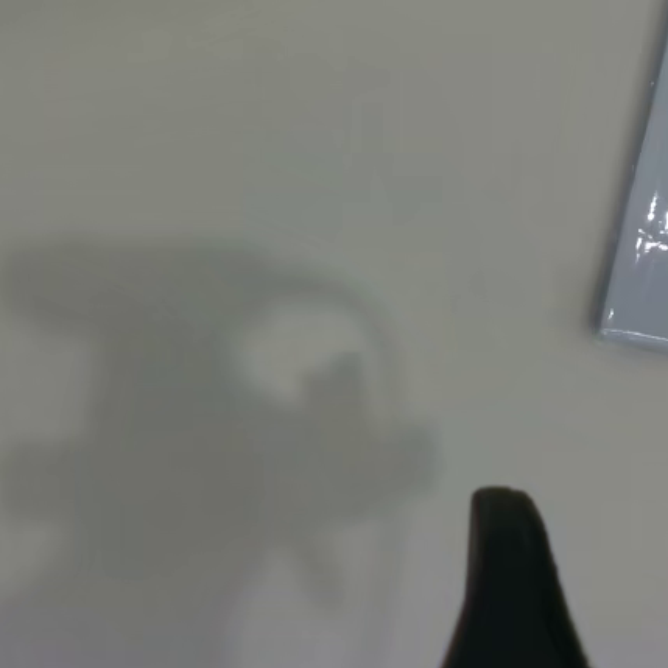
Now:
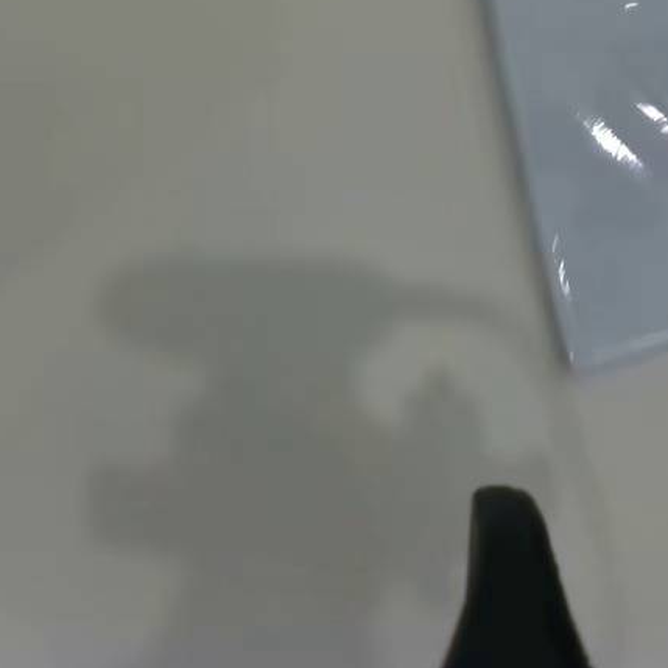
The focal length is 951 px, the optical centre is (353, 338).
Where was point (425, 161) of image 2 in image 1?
[485, 212]
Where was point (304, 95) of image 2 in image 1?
[410, 115]
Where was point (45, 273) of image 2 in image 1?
[134, 161]
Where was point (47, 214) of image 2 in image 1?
[158, 113]
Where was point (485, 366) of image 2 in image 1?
[462, 401]
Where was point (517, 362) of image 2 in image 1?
[490, 408]
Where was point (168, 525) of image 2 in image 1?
[142, 419]
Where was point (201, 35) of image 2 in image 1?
[349, 28]
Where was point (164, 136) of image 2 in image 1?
[283, 94]
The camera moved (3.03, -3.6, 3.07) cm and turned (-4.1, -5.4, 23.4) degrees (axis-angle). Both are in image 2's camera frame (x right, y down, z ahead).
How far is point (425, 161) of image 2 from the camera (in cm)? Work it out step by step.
In image 1: (485, 212)
Lens distortion: small
Corrected for the turn = (485, 212) rotated by (4.1, 5.4, -23.4) degrees = (501, 79)
Shift in y = 79 - 161 = -82 px
Pixels from centre = 79 - 338 = -259 px
Depth = (focal length · move down - pixels from centre · move ahead) / shift = (951 · (-3.6) - (-259) · 3.07) / (-82) = (-3423.6 - (-795.13)) / (-82) = -2628.47 / (-82) = 32.1 cm
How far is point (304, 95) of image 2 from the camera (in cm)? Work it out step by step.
In image 1: (410, 115)
Lens distortion: small
Corrected for the turn = (410, 115) rotated by (4.1, 5.4, -23.4) degrees = (390, 19)
Shift in x = 390 - 304 = 86 px
Pixels from centre = 390 - 353 = 37 px
Depth = (focal length · move right - pixels from centre · move ahead) / shift = (951 · 3.03 - 37 · 3.07) / 86 = (2881.53 - 113.59) / 86 = 2767.94 / 86 = 32.2 cm
